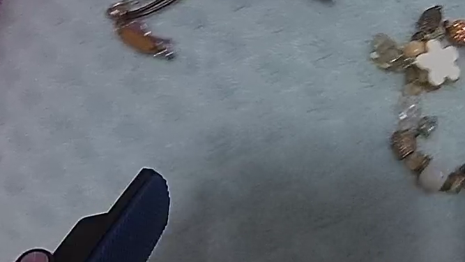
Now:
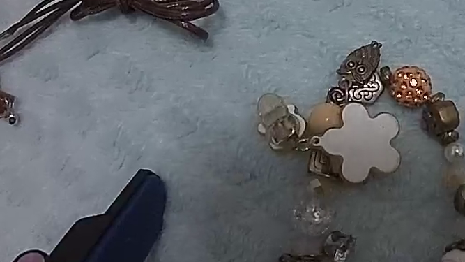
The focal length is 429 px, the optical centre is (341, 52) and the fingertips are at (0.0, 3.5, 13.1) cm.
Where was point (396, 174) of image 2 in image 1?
[456, 82]
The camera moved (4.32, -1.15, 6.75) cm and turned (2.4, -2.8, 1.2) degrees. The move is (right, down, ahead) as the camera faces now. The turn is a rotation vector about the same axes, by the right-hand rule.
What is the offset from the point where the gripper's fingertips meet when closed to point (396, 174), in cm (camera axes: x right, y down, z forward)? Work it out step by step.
In image 1: (456, 82)
Lens distortion: small
Without the rotation = (456, 82) rotated by (-2.4, 2.8, -1.2) degrees = (480, 98)
Parallax in x = 480 − 396 = 84 px
Pixels from centre = 480 − 341 = 139 px
Depth = (focal length × move right − pixels from centre × move ahead) / parallax = (429 × 4.32 − 139 × 6.75) / 84 = (1853.28 − 938.25) / 84 = 915.03 / 84 = 10.9 cm
Right of the camera = (x − centre x) × depth / focal length = (396 − 341) × 10.9 / 429 = 1.4 cm
Down from the camera = (y − centre y) × depth / focal length = (174 − 52) × 10.9 / 429 = 3.1 cm
From the fingertips = (right, down, depth) − fingertips = (1.4, 3.1, 10.9) − (0.0, 3.5, 13.1) = (1.4, -0.4, -2.2) cm
Would the fingertips close on that exact spot? yes
